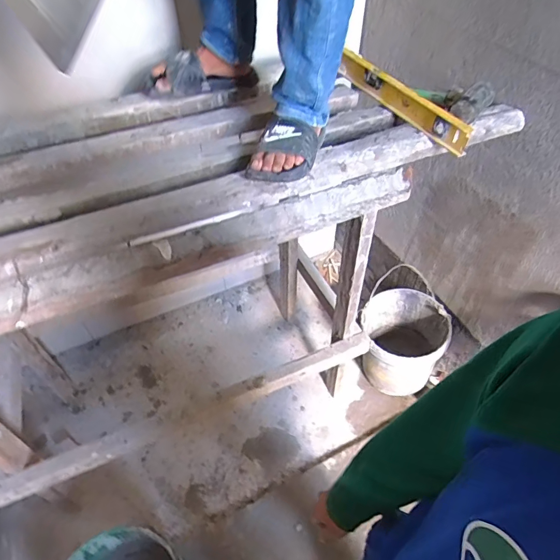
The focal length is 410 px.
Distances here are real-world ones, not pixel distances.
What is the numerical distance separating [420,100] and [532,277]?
59.7 centimetres

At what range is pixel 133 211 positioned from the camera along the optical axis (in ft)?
2.368

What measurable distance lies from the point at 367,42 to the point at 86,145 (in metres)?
0.948

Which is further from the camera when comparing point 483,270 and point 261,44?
point 483,270

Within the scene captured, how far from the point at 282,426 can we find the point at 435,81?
1309mm

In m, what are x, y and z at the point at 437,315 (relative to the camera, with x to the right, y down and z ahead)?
(0.612, 0.141, 1.576)

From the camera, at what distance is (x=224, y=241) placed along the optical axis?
30.43 inches

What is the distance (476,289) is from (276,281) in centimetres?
94.6

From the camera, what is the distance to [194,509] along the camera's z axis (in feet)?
4.434

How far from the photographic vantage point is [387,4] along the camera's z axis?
3.859ft

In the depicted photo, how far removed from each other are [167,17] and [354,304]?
0.864 m

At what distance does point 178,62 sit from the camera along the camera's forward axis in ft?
3.044

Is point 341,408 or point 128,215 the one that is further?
point 341,408

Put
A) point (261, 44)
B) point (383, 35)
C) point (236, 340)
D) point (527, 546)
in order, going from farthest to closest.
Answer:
point (236, 340) → point (383, 35) → point (261, 44) → point (527, 546)

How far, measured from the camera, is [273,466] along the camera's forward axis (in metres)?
1.448

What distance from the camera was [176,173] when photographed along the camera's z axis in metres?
0.824

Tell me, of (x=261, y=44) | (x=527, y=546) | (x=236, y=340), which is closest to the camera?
(x=527, y=546)

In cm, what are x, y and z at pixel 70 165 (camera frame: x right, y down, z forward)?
(-42.0, -22.9, 83.2)

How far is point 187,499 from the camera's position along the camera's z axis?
4.512 feet

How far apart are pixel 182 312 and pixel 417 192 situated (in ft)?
3.686

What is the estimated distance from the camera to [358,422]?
5.076 ft

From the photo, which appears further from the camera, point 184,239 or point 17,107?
point 17,107

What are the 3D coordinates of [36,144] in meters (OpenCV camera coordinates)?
(-0.521, -0.289, 0.894)
